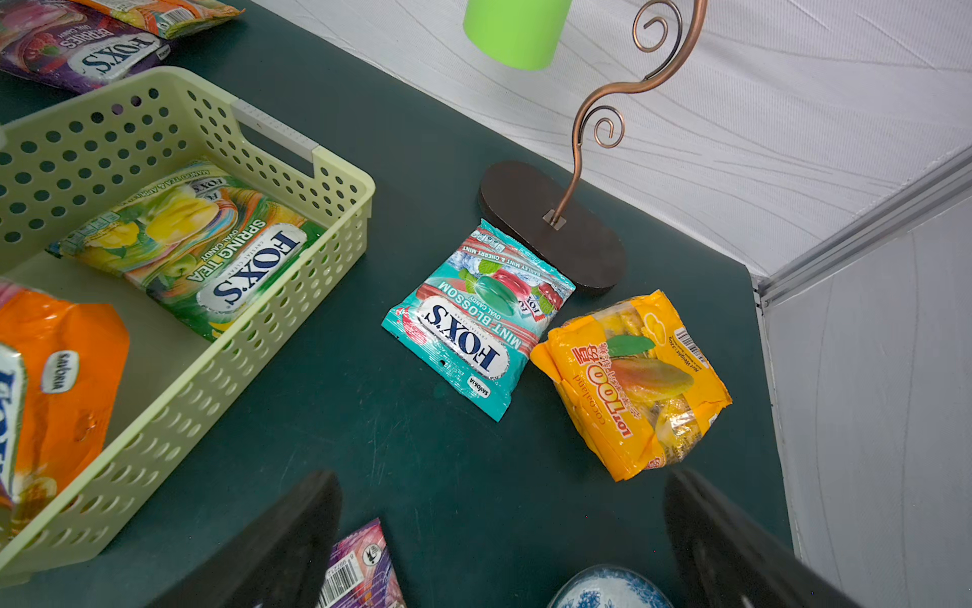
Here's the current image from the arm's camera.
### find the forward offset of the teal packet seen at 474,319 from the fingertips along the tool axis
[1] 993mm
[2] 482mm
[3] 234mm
[3]

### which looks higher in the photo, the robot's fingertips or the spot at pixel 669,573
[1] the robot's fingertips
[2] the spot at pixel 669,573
[1]

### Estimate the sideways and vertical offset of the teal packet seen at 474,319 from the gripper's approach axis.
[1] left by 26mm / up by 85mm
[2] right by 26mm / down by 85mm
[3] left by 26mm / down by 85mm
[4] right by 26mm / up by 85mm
[3]

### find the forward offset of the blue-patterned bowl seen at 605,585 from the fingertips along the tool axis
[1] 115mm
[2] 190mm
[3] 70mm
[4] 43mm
[3]

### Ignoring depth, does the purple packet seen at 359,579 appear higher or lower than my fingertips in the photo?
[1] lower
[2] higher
[1]

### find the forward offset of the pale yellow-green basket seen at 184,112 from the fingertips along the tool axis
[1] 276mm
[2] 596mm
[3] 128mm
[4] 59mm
[1]

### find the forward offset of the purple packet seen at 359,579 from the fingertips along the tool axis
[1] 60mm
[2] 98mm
[1]

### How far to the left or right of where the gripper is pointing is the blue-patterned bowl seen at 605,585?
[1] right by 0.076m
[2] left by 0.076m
[1]

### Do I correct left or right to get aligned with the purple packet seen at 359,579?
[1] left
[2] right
[1]

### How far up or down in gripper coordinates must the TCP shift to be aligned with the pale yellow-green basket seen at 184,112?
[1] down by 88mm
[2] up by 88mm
[2]

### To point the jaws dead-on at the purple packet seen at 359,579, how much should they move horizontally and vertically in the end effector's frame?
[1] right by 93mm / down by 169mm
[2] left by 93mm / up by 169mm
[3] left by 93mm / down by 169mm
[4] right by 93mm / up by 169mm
[3]

